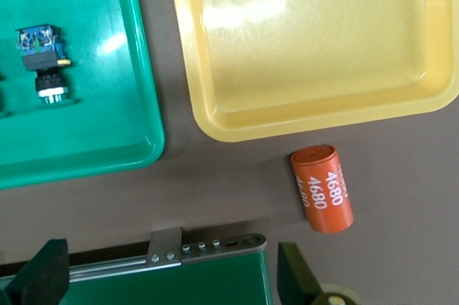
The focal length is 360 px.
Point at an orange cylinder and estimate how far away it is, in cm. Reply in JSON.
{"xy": [315, 163], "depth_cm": 34.7}
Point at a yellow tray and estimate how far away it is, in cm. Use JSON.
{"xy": [321, 6], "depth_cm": 35.0}
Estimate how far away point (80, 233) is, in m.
0.40
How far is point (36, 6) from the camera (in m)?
0.35
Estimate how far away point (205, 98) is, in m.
0.34
